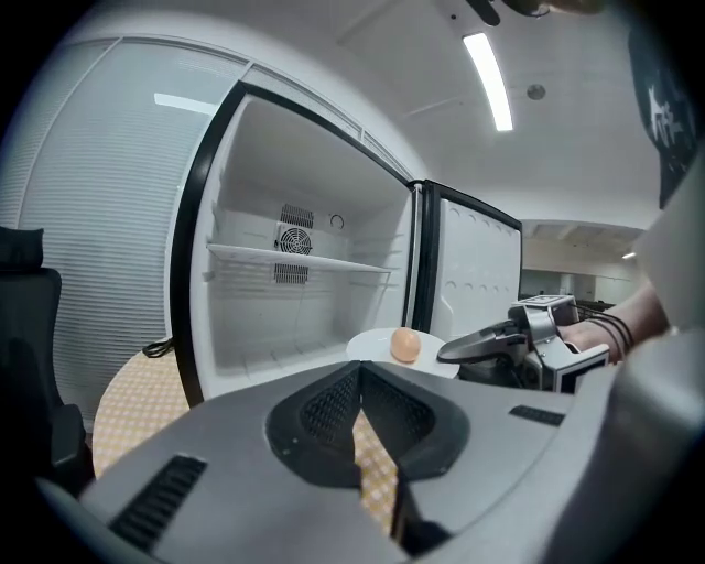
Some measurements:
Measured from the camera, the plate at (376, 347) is 10.0 inches away.
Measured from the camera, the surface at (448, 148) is 96.0 inches away.
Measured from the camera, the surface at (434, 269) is 13.6 inches away.
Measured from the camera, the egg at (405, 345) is 8.6 inches away.
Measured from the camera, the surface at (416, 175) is 79.8 inches away.
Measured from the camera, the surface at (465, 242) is 14.5 inches away.
